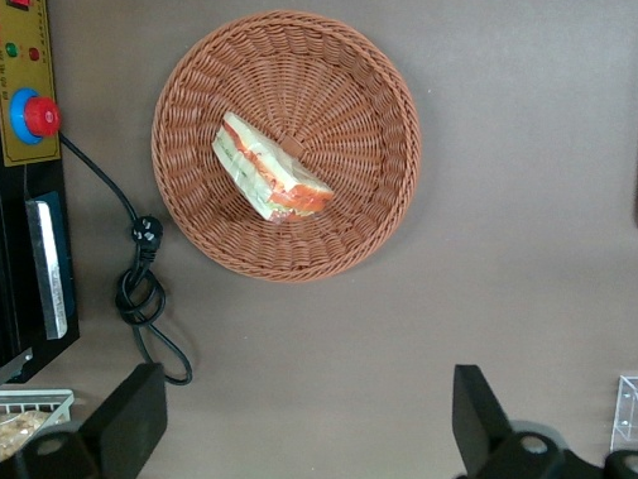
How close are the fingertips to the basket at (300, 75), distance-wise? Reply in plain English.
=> Measured from the fingertips, the basket at (300, 75) is 445 millimeters away.
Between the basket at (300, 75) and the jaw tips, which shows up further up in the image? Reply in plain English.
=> In the image, the basket at (300, 75) appears further up.
